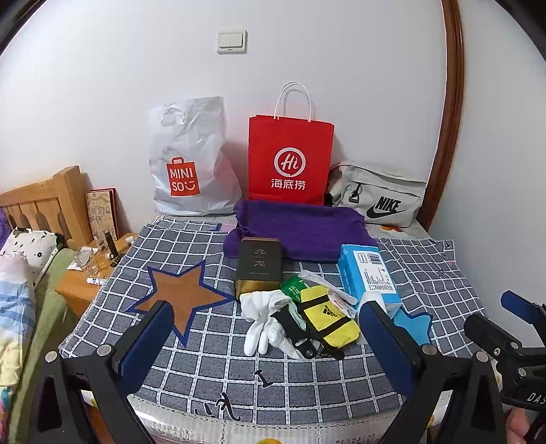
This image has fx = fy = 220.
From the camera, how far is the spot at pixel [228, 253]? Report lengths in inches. 18.3 in.
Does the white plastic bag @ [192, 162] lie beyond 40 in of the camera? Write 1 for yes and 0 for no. 0
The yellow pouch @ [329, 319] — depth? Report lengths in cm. 29.0 cm.
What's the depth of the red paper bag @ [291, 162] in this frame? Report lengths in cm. 59.3 cm.
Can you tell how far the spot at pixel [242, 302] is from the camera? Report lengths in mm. 325 mm.
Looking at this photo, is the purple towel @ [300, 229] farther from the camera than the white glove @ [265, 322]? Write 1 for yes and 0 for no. 1
